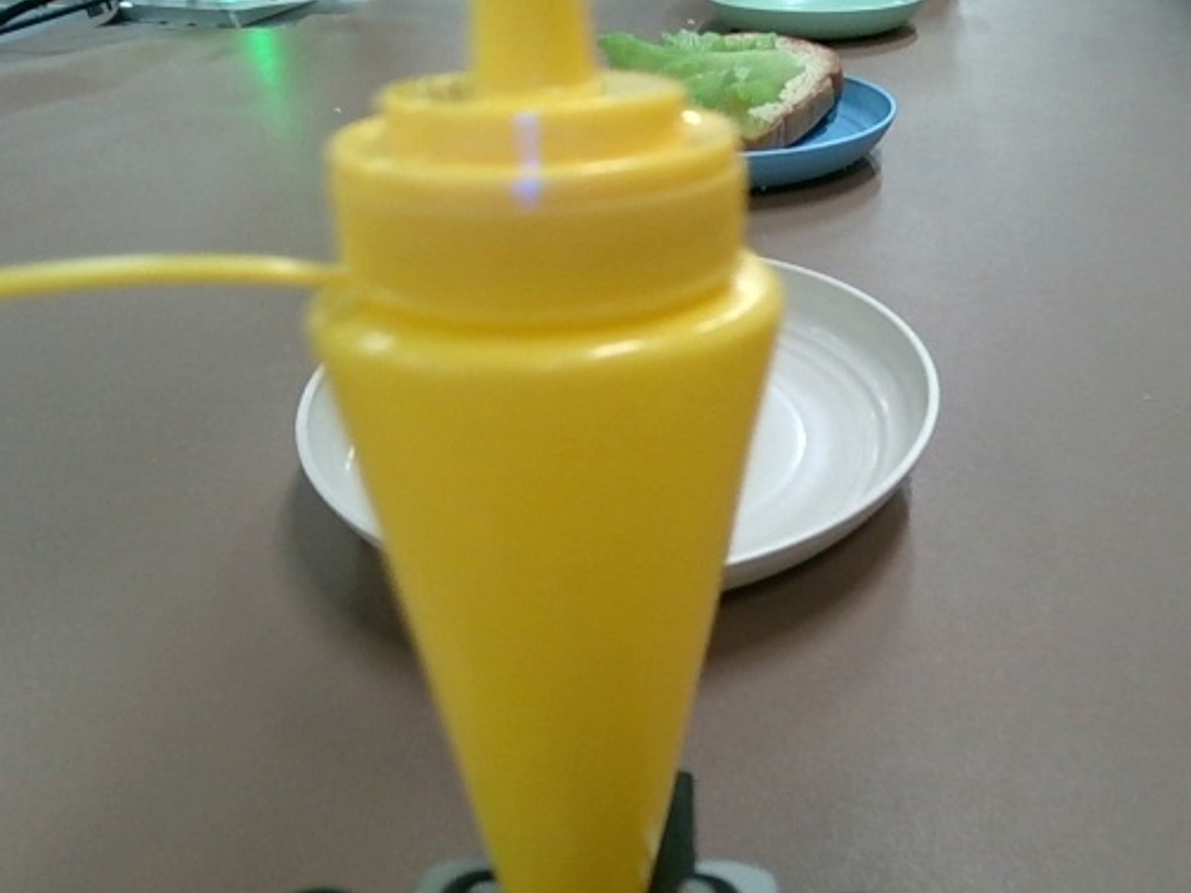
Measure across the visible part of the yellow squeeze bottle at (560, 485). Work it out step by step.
Actual span ~ 3.1 cm
Endpoints: (385, 541), (752, 425)
Span in pixels = sqrt((752 - 385)**2 + (541 - 425)**2) = 385 px
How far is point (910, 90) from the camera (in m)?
0.655
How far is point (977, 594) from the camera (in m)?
0.245
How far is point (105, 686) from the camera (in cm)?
22.7
